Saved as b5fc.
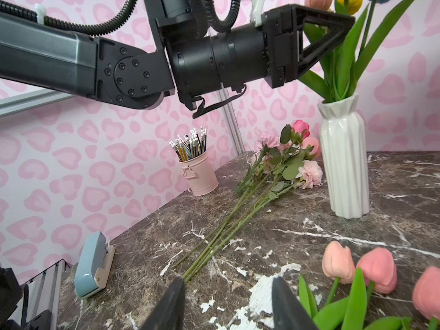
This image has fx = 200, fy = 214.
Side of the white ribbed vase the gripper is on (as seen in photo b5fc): left
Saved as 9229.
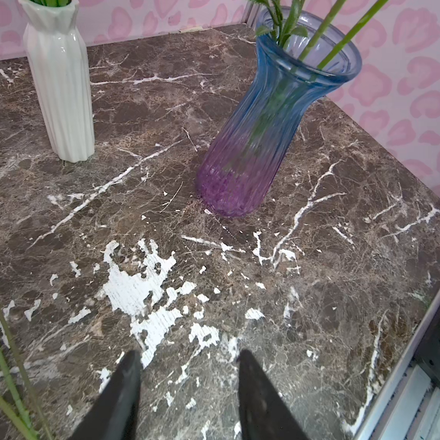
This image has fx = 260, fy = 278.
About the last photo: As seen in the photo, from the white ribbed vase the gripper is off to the right.
